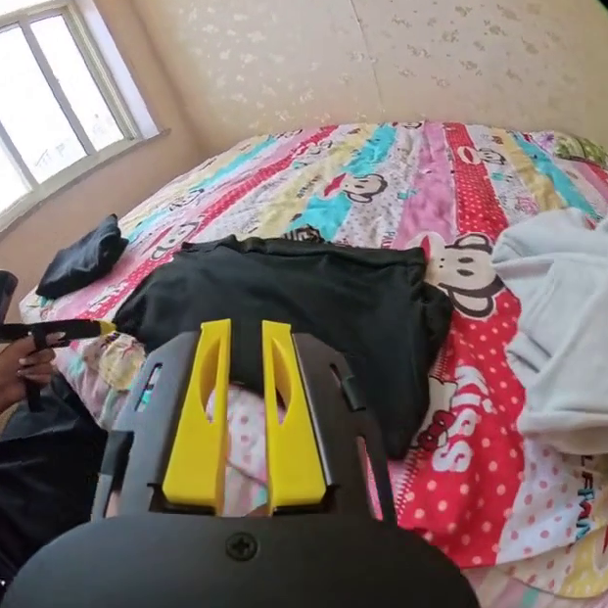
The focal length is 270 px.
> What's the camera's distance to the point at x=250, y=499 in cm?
20.6 cm
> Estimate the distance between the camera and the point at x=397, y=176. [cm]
72.5 cm
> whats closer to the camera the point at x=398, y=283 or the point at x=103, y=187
the point at x=398, y=283
